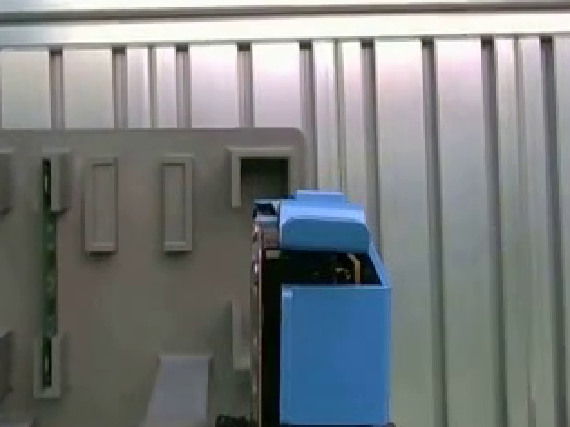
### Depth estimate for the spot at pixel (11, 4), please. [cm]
43.1cm

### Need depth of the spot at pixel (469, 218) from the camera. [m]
0.469m

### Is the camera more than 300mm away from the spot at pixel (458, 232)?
Yes

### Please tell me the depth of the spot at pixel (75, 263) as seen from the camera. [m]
0.441m

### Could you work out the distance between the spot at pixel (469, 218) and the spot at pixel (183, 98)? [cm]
19.9cm

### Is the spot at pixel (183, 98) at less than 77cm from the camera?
Yes

